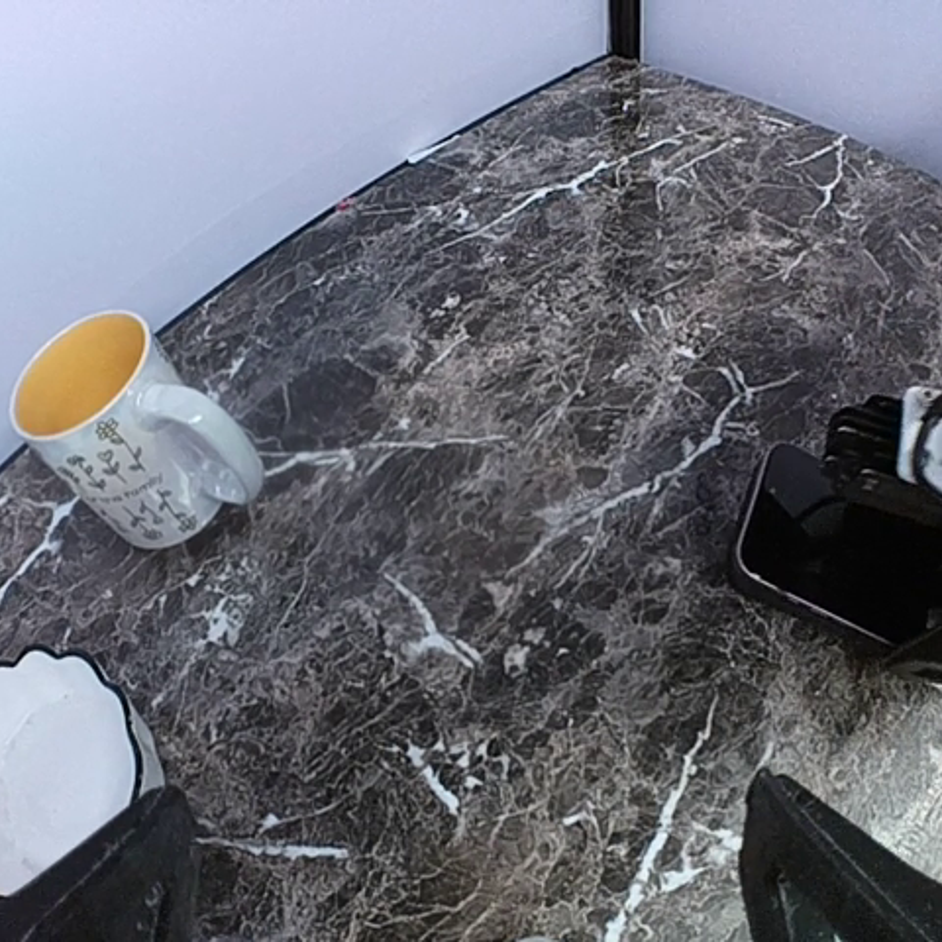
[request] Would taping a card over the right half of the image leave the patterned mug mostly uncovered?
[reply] yes
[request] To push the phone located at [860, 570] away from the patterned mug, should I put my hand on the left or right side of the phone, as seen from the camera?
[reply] left
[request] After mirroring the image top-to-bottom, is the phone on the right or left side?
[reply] right
